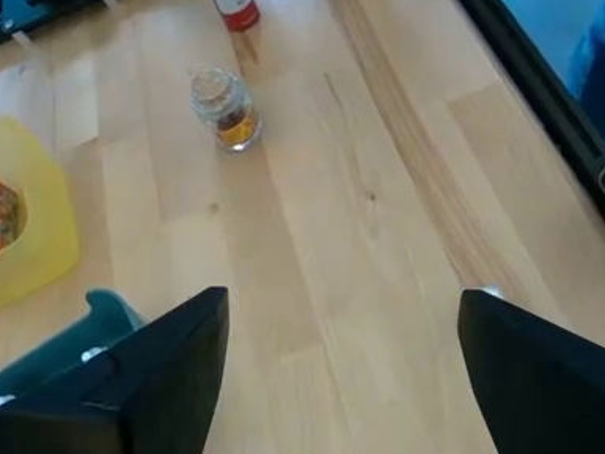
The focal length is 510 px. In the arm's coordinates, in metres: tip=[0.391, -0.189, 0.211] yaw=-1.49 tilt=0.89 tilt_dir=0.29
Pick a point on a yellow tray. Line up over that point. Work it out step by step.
Yellow tray: pixel (36, 258)
Going straight down, the gripper lands at: (406, 433)
Gap right in the picture ≈ -0.250 m
Gap up in the picture ≈ 0.121 m
Picture right, in the arm's axes = (cos(yaw), sin(yaw)) = (cos(-1.49), sin(-1.49)) = (0.081, -0.997)
Picture up, in the arm's axes = (-sin(yaw), cos(yaw)) = (0.997, 0.081)
Move = gap right × picture right + gap up × picture up = -0.250 × (0.081, -0.997) + 0.121 × (0.997, 0.081) = (0.100, 0.259) m
Goal = tip + move = (0.391, -0.189) + (0.100, 0.259) = (0.491, 0.070) m
Length of the move = √(0.100² + 0.259²) = 0.278 m
Already lined up (within 0.02 m)? 0.278 ≥ 0.02, so no
